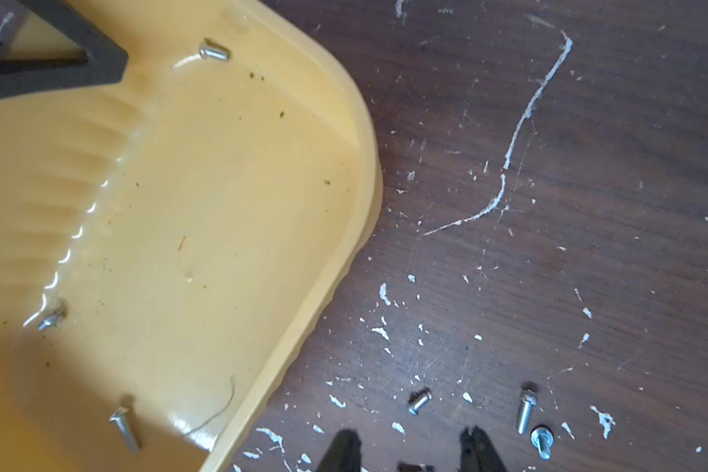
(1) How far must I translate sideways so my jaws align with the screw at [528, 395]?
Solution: 6.8 cm to the right
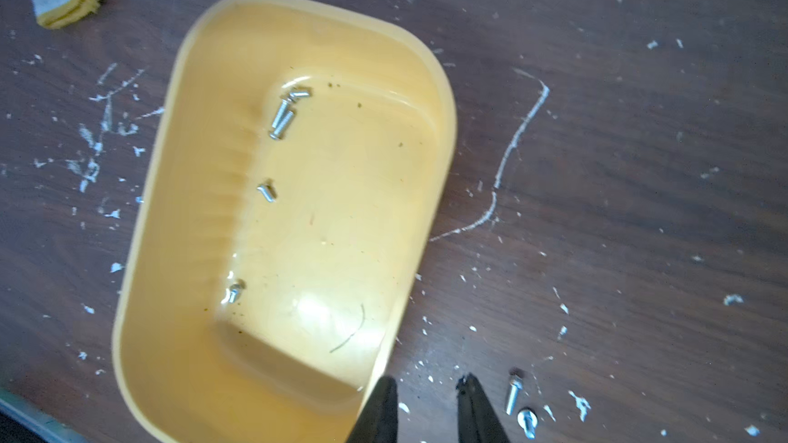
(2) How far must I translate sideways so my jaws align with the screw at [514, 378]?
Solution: 6.0 cm to the right
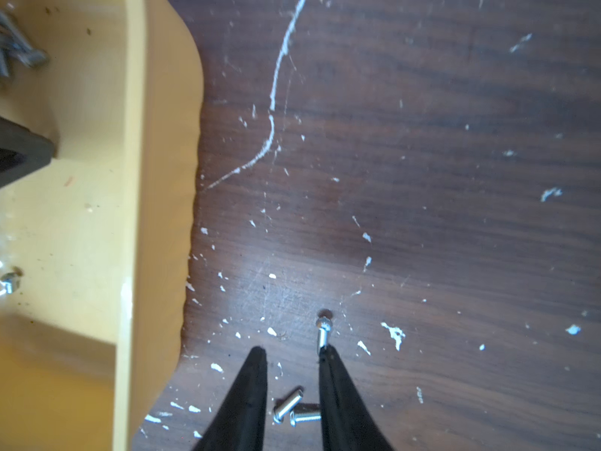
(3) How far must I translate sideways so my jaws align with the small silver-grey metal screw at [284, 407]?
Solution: 0.3 cm to the left
